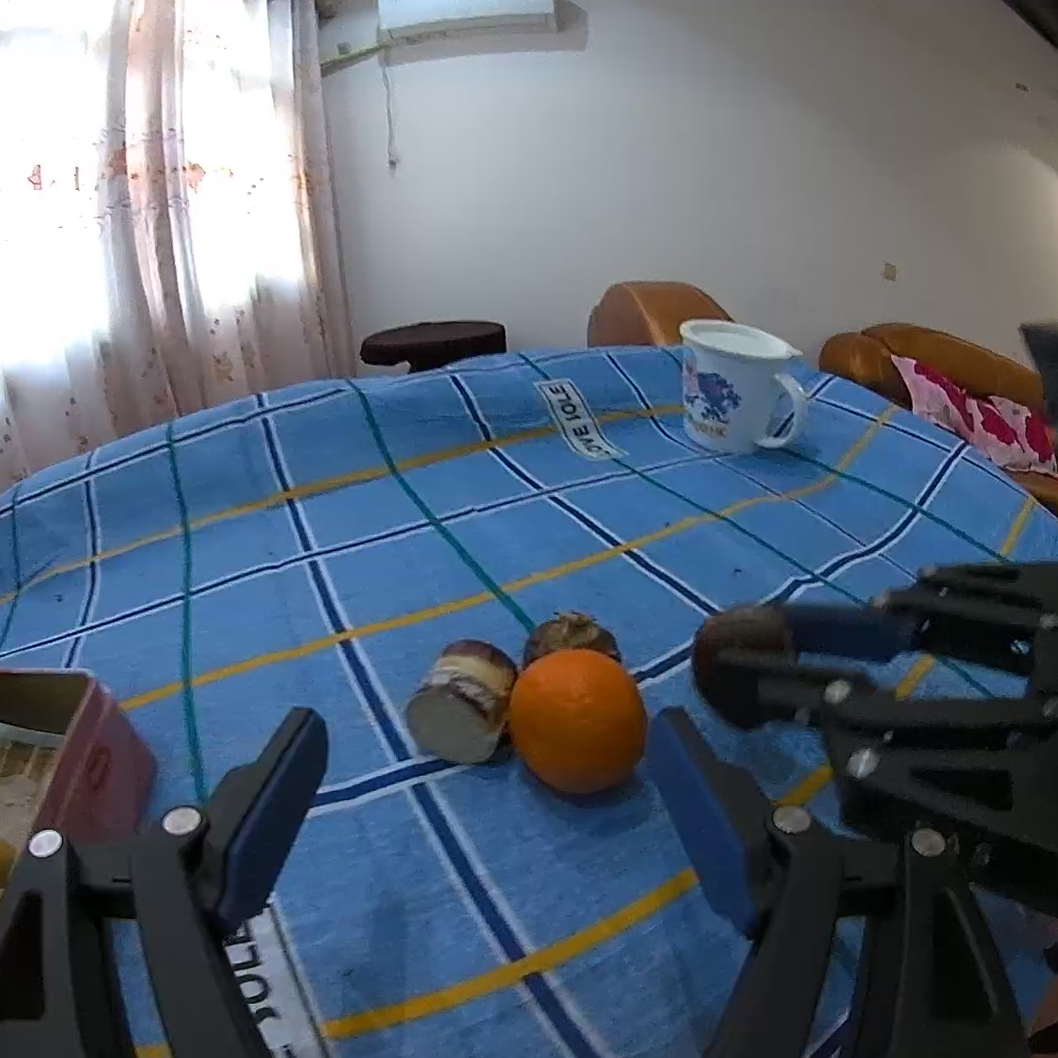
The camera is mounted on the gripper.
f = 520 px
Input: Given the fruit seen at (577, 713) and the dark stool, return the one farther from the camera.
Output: The dark stool
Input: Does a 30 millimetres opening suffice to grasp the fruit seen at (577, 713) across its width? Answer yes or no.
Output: No
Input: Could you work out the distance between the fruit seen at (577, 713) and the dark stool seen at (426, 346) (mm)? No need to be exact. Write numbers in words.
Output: One thousand nine hundred forty-nine millimetres
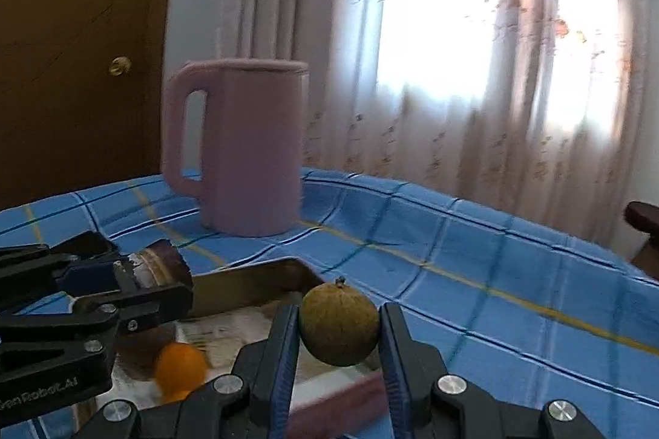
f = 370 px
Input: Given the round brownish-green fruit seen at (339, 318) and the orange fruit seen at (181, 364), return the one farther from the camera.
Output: The orange fruit
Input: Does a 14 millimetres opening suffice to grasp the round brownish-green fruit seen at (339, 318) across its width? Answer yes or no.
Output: No
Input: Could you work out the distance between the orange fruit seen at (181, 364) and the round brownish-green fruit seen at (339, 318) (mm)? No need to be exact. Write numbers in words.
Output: One hundred fifty-four millimetres
